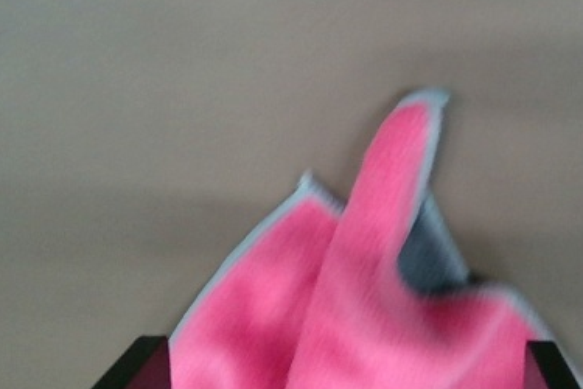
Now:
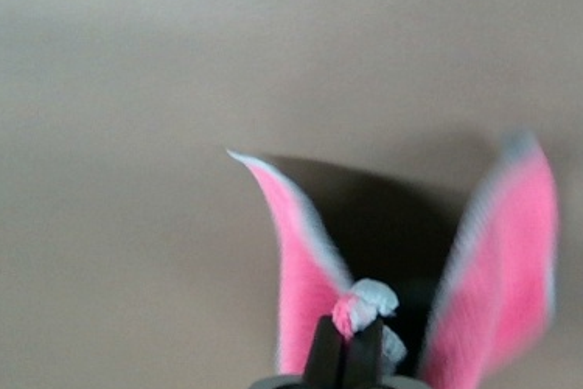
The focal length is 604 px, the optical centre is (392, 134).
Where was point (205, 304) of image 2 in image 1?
[54, 299]
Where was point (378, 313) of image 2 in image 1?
moved
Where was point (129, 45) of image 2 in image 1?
out of view
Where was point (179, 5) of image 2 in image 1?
out of view
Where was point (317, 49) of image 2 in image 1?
out of view
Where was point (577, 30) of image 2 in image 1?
out of view
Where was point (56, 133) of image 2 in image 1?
out of view
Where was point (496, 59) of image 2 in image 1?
out of view
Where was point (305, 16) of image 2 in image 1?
out of view
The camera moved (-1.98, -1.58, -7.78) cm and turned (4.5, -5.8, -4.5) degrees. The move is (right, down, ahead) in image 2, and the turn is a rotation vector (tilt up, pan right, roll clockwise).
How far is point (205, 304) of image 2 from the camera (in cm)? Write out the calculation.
Same point in image 1: (54, 299)
Lens distortion: small
With the camera's turn undone = (54, 299) rotated by (-4.5, 5.8, 4.5) degrees = (111, 317)
Shift in x = 111 - 205 = -94 px
Pixels from centre = 111 - 392 = -281 px
Depth = (focal length * move right - pixels from centre * move ahead) / shift = (604 * (-1.98) - (-281) * (-7.78)) / (-94) = (-1195.92 - 2186.18) / (-94) = -3382.1 / (-94) = 36.0 cm
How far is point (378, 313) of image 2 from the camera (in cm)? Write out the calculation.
Same point in image 1: it moved, so can't triangulate
Depth by eye ≈ 16.1 cm
